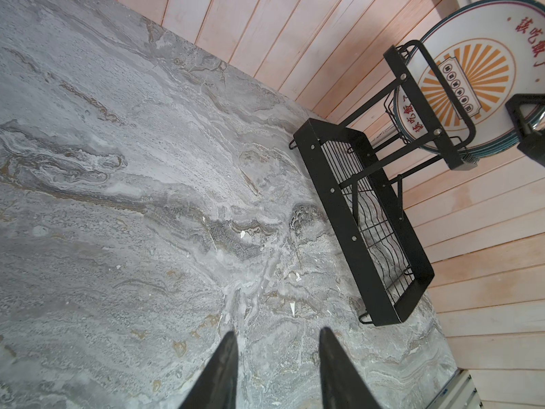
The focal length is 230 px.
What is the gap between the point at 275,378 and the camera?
0.947 feet

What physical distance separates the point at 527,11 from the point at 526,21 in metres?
0.01

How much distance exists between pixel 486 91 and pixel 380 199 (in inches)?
14.15

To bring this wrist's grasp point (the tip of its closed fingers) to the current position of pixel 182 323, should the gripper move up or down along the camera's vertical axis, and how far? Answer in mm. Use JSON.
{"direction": "down", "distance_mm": 70}

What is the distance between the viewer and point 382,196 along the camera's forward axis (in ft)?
2.11

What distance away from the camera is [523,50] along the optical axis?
0.29 metres

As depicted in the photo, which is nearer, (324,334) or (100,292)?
(324,334)

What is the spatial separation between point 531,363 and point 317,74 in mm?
866

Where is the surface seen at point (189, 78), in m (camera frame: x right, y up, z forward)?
(-0.148, 0.209, 0.419)

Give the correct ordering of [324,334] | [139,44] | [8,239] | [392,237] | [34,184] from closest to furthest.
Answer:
[324,334]
[8,239]
[34,184]
[139,44]
[392,237]

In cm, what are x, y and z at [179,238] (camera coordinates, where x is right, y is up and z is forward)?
(-11.6, -4.0, 29.0)

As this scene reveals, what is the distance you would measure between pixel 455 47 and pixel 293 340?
46.1 centimetres

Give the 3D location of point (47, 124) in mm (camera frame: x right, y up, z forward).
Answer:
(-243, 81, 257)

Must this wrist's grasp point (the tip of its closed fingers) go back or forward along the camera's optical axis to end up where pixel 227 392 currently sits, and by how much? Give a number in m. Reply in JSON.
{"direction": "back", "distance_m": 0.019}

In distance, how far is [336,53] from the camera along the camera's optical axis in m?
0.57

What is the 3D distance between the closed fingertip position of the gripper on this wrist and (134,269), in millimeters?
216

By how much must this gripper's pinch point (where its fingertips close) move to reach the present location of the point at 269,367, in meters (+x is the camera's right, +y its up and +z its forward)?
(-0.005, -0.143, 0.197)

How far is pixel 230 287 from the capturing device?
30.3 cm

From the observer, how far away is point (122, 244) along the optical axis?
0.25 meters

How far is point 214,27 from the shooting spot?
0.47 metres

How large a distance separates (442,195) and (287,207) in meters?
0.59

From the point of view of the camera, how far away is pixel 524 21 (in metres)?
0.29

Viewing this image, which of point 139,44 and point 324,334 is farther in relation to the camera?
point 139,44

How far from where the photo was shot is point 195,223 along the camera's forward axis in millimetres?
311

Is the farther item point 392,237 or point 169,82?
point 392,237

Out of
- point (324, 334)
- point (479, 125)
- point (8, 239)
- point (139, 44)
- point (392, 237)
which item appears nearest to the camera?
point (324, 334)

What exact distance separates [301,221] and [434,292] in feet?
1.90
